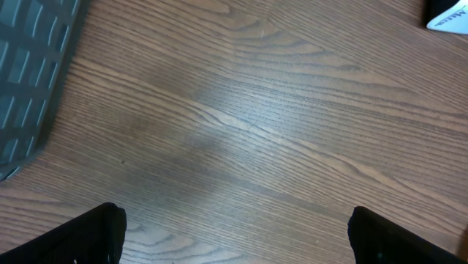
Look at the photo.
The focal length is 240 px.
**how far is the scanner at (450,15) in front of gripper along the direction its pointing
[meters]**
0.254 m

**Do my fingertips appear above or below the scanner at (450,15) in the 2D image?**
below

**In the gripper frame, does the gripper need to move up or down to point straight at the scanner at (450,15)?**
up

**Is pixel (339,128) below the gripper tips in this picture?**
no

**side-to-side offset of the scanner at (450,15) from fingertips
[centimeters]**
right 26.4 cm

